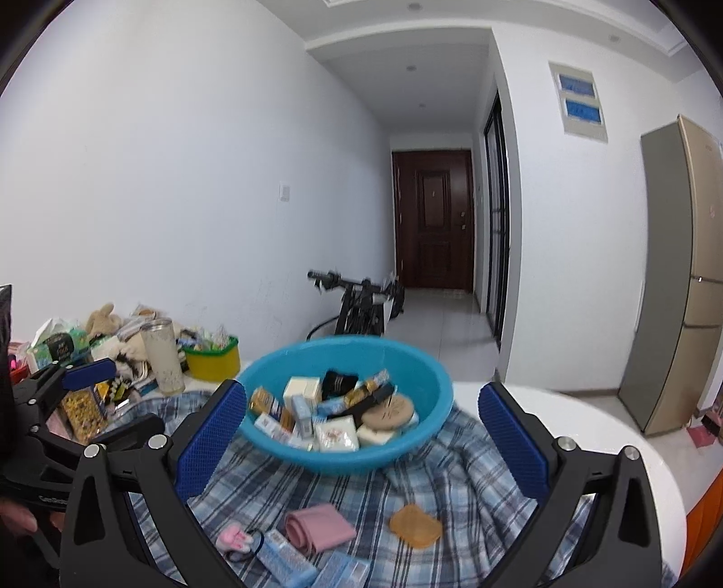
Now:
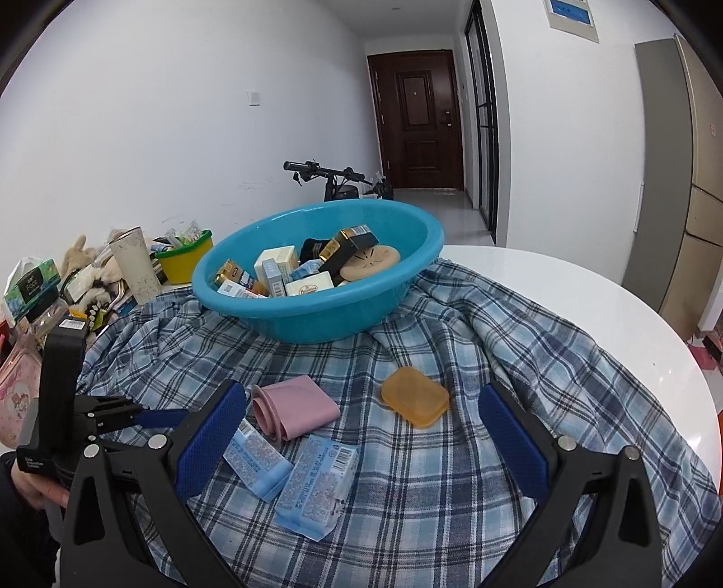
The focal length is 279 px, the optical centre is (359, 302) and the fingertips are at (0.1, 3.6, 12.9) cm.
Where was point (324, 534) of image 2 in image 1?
out of view
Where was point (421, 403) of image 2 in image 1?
[420, 532]
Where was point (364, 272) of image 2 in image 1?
[382, 423]
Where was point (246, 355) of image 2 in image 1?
[274, 476]
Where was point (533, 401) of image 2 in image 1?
[506, 535]
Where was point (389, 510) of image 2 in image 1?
out of view
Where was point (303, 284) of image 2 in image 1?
[330, 426]
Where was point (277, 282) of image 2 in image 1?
[307, 422]
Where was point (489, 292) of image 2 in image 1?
[483, 441]
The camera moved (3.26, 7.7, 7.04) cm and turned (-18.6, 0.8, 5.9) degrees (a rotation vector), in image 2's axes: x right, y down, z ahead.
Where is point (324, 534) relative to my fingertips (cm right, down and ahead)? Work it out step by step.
Match in image 1: out of view, so can't triangulate
Estimated depth ≈ 14.1 cm
Right of the camera ≈ -2.4 cm
Down from the camera ≈ 15.9 cm
Offset = (right, down, depth) - fingertips = (-2.4, 15.9, 14.1) - (0.1, 3.6, 12.9) = (-2.5, 12.3, 1.2) cm
Between the fingers? no
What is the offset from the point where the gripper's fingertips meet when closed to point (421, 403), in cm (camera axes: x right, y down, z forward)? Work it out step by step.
Match in image 1: (420, 532)
Lens distortion: too large to triangulate
Estimated depth ≈ 22.5 cm
Right of the camera ≈ 5.3 cm
Down from the camera ≈ 8.7 cm
Offset = (right, down, depth) - fingertips = (5.3, 8.7, 22.5) - (0.1, 3.6, 12.9) = (5.2, 5.1, 9.6) cm
Between the fingers? no
